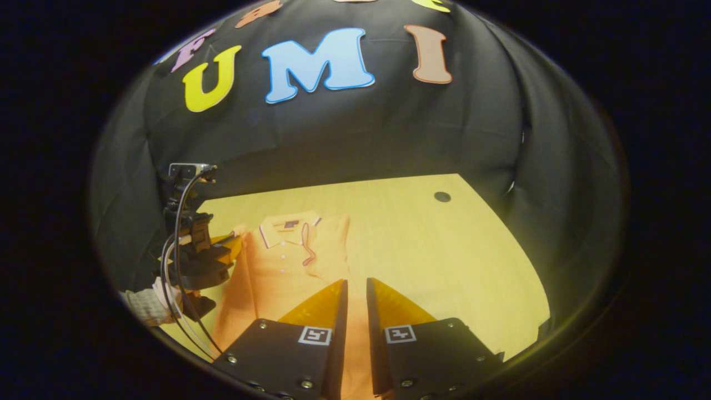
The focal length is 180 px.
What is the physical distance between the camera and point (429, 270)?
320 millimetres

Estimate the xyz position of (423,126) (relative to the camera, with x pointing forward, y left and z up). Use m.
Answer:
(0.526, -0.229, 0.301)

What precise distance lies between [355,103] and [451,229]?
1.673 ft

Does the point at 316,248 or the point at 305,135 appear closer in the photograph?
the point at 316,248

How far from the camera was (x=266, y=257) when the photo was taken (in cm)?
37.7

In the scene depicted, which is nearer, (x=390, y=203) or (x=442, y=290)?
(x=442, y=290)

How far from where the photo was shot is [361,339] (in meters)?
0.21

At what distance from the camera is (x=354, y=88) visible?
0.45 metres

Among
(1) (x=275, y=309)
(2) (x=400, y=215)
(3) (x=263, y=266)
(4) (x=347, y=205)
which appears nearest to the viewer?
(1) (x=275, y=309)

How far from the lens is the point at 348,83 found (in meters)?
0.44

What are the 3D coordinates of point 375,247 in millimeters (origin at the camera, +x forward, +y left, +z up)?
(394, -43, -111)

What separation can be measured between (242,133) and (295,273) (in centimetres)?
58.5

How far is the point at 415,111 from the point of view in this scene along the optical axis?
49.4 cm

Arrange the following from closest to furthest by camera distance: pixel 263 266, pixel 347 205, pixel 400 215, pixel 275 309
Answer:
pixel 275 309 < pixel 263 266 < pixel 400 215 < pixel 347 205

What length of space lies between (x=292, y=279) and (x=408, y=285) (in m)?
0.24

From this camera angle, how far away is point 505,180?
1.893 ft

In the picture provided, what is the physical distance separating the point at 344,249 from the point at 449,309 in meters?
0.27

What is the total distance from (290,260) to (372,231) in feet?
0.71

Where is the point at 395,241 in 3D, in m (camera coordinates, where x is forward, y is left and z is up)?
(0.401, -0.090, -0.099)

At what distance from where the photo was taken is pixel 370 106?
49.0cm

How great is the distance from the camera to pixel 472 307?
226 millimetres

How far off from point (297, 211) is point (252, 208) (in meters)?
0.20

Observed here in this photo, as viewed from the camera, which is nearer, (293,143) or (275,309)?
(275,309)
